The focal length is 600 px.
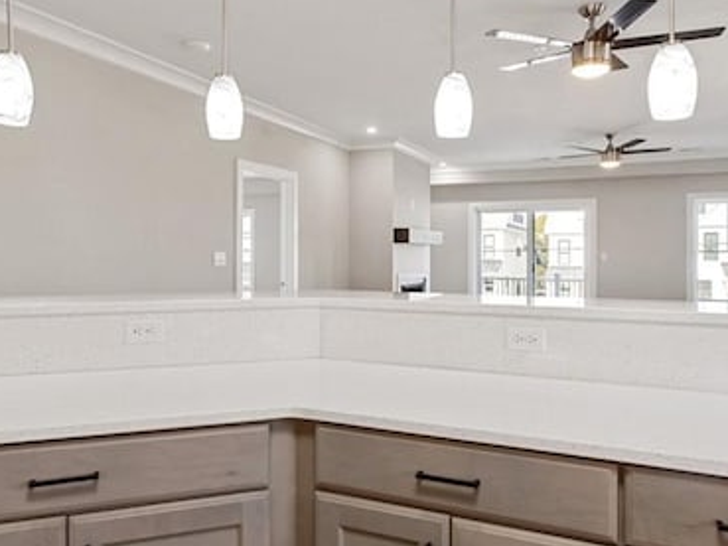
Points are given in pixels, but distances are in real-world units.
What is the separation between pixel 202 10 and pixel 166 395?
249 centimetres

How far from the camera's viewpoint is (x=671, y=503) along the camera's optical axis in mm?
1209

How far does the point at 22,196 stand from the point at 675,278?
7.83m

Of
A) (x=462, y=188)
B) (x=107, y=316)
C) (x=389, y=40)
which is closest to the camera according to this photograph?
(x=107, y=316)

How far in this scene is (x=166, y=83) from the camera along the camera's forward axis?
4467 millimetres

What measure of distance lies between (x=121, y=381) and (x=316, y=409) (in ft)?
2.18

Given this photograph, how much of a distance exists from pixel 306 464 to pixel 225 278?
3613 millimetres

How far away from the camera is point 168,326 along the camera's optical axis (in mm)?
2020

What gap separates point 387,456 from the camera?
4.75 ft

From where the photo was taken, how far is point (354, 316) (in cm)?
212

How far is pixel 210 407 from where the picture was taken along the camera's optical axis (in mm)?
1530

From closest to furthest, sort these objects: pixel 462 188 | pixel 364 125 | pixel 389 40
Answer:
1. pixel 389 40
2. pixel 364 125
3. pixel 462 188

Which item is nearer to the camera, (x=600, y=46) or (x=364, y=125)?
(x=600, y=46)

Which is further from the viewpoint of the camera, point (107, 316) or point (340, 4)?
point (340, 4)

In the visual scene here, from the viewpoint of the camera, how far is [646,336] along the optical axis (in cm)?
175

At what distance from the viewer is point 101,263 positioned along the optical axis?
3992 mm

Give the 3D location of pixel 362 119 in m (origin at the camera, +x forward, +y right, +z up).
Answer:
(5.95, -0.02, 1.54)

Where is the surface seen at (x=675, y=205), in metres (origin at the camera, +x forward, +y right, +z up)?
(8.25, 4.29, 0.93)

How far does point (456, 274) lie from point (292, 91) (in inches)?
211

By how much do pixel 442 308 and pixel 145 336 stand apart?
0.98 m

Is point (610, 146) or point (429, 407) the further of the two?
point (610, 146)

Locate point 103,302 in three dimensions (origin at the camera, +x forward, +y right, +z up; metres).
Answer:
(1.99, -0.85, -0.09)

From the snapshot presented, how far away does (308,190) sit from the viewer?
21.1ft
